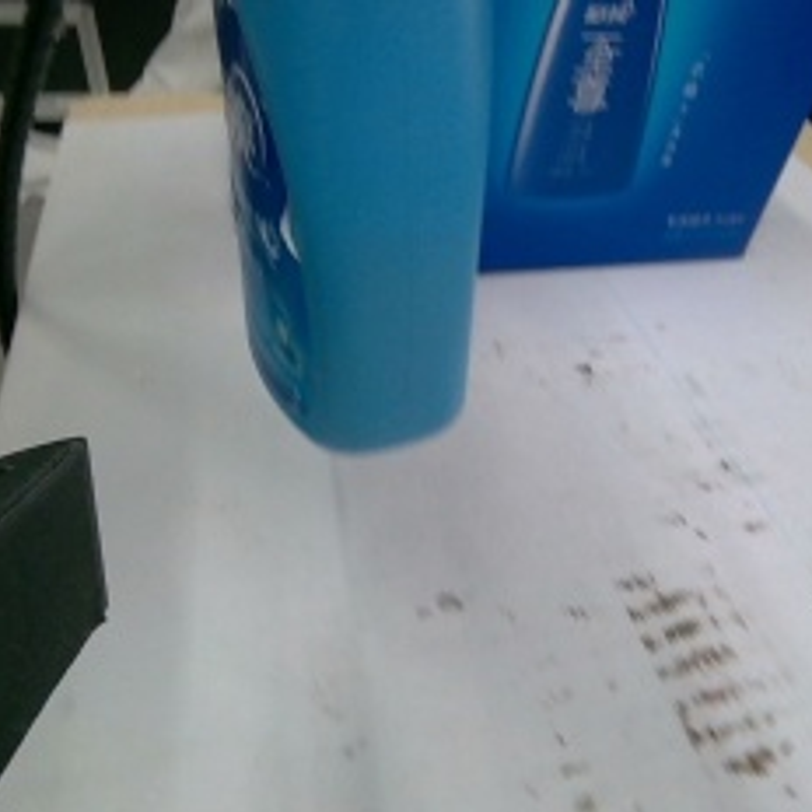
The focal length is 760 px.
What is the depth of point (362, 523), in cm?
28.2
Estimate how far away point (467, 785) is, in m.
0.22
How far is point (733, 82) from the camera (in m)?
0.35
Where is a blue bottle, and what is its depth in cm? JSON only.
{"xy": [355, 78], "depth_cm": 11.4}
